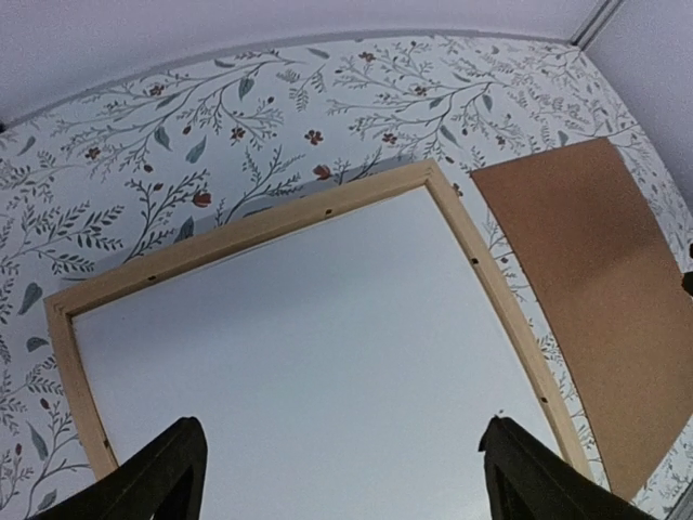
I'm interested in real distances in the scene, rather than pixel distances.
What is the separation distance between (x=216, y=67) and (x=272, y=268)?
9.46 inches

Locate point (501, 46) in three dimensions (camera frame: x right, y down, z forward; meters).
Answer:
(0.242, -0.318, 0.465)

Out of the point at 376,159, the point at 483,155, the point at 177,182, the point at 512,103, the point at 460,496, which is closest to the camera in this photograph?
the point at 460,496

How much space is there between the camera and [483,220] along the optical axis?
332 mm

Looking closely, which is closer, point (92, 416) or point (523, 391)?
point (92, 416)

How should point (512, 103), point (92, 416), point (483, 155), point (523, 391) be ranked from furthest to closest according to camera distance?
point (512, 103)
point (483, 155)
point (523, 391)
point (92, 416)

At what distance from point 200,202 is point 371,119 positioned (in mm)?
184

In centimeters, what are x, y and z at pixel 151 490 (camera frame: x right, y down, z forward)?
(-4.2, 5.2, 6.2)

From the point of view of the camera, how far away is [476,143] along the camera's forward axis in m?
0.368

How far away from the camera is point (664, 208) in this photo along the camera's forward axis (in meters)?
0.421

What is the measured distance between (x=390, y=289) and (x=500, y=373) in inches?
4.41

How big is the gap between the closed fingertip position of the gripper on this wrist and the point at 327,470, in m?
0.164

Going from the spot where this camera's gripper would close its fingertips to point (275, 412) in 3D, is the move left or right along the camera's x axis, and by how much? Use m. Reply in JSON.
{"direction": "left", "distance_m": 0.046}

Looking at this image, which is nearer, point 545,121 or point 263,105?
point 263,105

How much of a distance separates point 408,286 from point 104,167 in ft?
0.937

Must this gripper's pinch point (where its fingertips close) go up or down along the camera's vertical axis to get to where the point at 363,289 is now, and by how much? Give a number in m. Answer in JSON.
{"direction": "up", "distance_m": 0.026}

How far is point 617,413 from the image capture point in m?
0.285

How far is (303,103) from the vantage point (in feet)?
1.128

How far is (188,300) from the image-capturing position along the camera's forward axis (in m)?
0.242

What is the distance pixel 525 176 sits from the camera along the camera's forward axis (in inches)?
14.40

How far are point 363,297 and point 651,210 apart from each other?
46.7cm

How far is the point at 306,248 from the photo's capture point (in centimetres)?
27.2

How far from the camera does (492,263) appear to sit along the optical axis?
0.942 feet

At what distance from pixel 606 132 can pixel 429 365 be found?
0.474 meters

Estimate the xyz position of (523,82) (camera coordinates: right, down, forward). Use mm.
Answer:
(253, -241, 437)

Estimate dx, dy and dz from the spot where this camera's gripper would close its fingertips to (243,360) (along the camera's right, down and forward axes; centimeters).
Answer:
(-6.8, 1.9, 14.2)

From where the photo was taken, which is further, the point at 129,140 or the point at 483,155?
the point at 483,155
